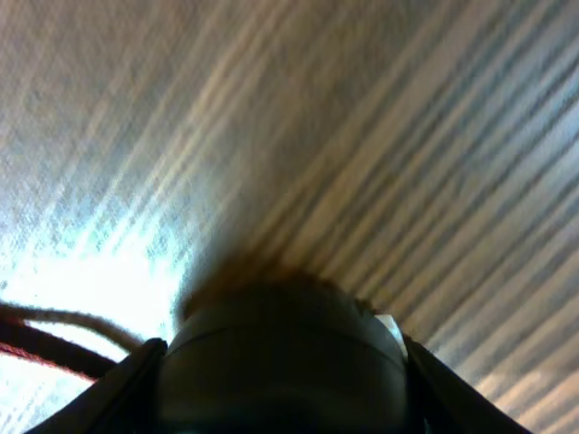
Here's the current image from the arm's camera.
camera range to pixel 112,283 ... 96 mm
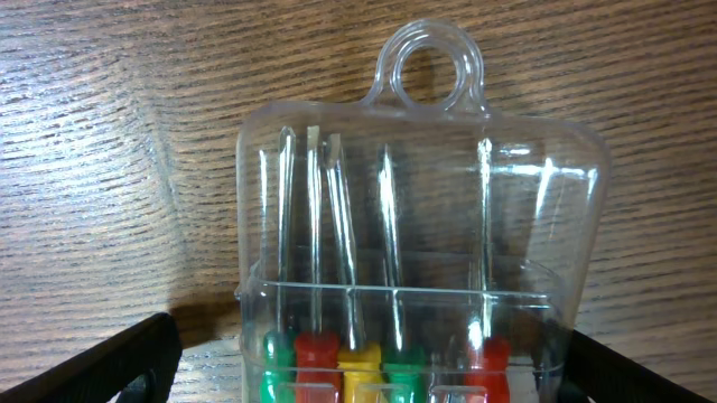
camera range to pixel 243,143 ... 86 mm
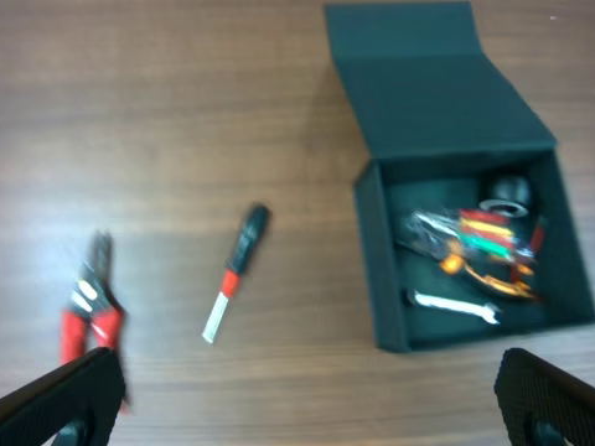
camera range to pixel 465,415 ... 405 mm
